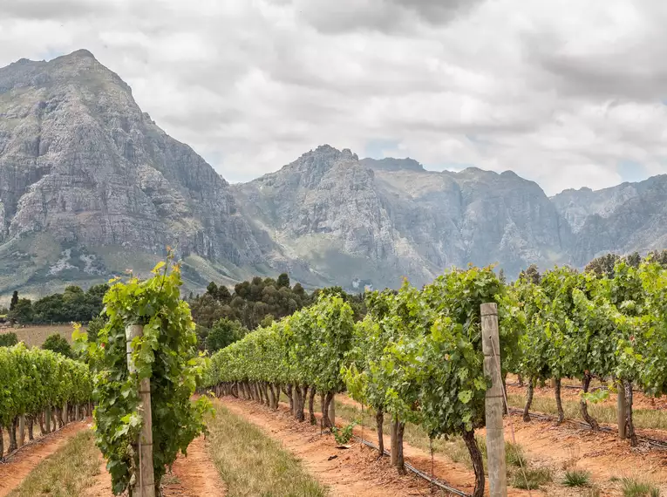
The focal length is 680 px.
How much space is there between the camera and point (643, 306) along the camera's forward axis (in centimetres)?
1872

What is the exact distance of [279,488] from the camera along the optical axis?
16.2 metres

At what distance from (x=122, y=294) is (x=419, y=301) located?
6653 millimetres

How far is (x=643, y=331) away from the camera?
52.1 ft

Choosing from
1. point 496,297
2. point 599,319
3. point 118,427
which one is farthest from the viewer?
point 599,319

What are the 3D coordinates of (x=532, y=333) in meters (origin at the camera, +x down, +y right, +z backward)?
(3.03, 7.10, -24.28)

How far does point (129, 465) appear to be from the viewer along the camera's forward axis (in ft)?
38.6

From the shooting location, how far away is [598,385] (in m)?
34.3

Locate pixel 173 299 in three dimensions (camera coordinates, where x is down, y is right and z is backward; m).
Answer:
(0.90, -2.83, -12.05)

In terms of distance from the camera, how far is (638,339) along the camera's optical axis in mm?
16844

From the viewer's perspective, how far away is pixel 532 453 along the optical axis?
2017cm

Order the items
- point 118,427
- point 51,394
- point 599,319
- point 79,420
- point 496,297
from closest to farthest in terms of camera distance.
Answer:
1. point 118,427
2. point 496,297
3. point 599,319
4. point 51,394
5. point 79,420

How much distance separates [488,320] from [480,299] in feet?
7.99

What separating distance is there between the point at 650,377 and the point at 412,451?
9199 mm

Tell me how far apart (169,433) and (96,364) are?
1961 mm

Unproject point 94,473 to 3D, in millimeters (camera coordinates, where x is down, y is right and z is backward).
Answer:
(6890, -7331, -20875)

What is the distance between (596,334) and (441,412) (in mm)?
9752

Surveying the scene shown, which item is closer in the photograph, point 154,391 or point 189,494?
point 154,391

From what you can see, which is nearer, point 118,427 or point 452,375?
point 118,427

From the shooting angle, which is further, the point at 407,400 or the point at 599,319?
the point at 599,319

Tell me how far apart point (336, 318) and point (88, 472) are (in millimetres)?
11189

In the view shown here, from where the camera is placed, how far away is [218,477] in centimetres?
2019

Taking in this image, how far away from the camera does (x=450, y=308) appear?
1398 cm
